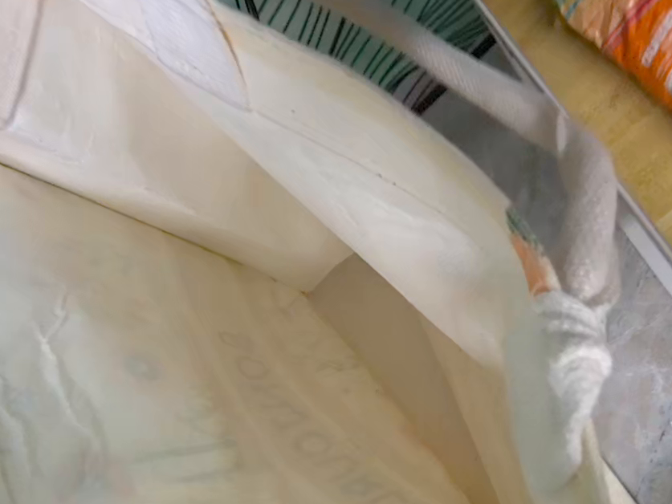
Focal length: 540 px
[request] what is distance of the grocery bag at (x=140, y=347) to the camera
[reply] 0.270 m
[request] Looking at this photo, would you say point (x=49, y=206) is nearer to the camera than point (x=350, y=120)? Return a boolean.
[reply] False
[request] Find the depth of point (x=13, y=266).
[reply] 0.256 m
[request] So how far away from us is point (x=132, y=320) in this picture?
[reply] 0.276 m
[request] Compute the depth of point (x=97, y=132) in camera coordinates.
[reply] 0.275 m
